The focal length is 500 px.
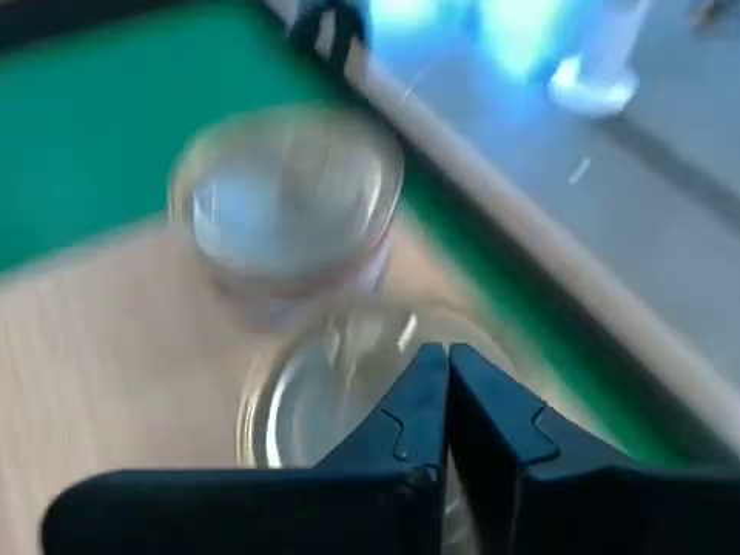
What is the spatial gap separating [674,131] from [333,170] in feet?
6.26

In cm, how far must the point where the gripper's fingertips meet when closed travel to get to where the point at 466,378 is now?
2.3

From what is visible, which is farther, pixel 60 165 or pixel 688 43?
pixel 688 43

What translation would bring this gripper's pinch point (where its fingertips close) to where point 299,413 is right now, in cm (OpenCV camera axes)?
(-4.0, 2.7, 6.3)

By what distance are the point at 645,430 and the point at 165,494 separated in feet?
0.81

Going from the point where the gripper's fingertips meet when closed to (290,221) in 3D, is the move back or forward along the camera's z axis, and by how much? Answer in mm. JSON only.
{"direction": "forward", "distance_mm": 99}

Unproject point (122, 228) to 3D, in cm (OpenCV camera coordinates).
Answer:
(-15.4, -3.0, 32.1)

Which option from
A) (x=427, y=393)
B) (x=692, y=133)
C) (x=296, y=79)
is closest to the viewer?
(x=427, y=393)

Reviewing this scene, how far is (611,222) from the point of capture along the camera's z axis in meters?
1.45

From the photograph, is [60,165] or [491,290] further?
[60,165]

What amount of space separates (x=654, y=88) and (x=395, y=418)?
222.5 centimetres

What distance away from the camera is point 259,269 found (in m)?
0.20

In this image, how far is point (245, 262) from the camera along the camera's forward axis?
0.646 feet

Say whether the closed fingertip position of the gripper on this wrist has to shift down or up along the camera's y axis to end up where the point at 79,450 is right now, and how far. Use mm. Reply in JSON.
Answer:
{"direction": "down", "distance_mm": 48}

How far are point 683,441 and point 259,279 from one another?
0.677 feet

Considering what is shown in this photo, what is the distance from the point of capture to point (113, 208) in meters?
0.33

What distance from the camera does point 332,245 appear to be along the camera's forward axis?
20.2cm

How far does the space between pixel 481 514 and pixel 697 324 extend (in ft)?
4.73

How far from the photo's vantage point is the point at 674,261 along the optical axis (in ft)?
4.50

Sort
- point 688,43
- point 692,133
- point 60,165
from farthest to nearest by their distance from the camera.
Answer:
point 688,43
point 692,133
point 60,165

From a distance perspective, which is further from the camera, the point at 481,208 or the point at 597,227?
the point at 597,227

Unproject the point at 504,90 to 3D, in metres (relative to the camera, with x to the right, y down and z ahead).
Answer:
(0.500, -0.691, 1.822)

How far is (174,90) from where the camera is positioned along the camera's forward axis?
1.349 ft

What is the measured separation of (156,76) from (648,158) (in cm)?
165.8

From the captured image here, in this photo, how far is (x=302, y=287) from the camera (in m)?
0.20

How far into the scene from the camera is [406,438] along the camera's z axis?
0.212 ft

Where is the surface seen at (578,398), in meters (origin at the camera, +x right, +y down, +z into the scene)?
(0.102, 0.059, 0.237)
